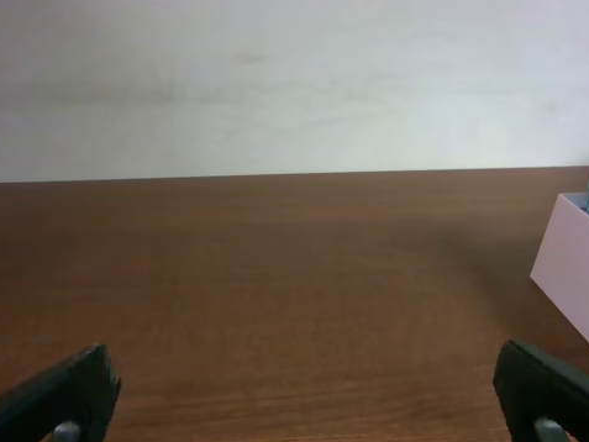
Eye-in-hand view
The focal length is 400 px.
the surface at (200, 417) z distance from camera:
27 cm
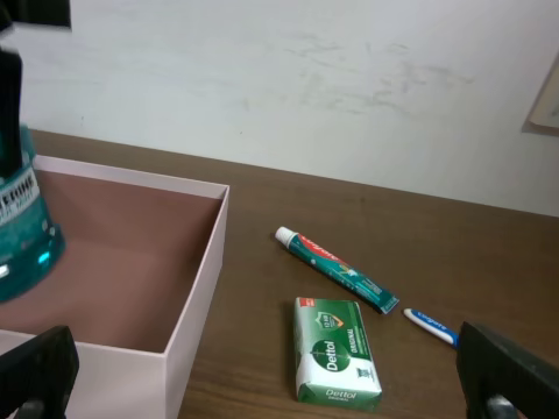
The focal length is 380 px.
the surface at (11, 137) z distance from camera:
23 cm
